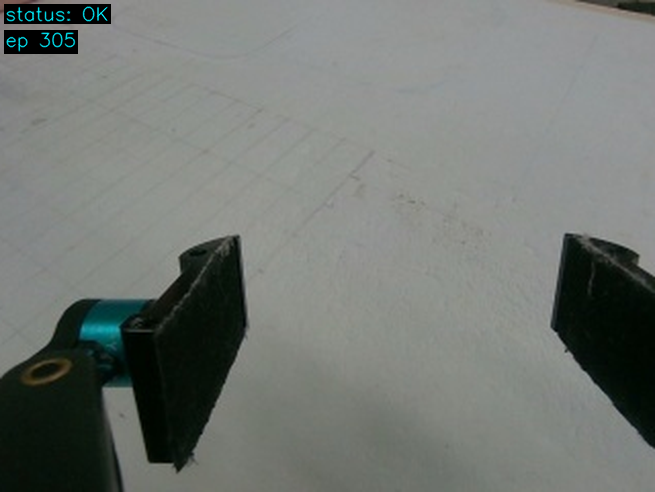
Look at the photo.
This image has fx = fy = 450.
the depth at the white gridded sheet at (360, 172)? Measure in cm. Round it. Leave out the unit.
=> 23
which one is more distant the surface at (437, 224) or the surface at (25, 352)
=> surface at (437, 224)
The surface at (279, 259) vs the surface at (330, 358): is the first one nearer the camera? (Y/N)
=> N
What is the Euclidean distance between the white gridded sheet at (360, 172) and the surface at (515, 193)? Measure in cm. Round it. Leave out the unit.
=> 8
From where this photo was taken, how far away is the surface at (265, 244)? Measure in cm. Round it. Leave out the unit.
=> 20
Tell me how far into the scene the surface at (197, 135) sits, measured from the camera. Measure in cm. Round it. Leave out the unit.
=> 26
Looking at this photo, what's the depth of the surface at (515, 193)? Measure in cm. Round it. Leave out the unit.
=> 21
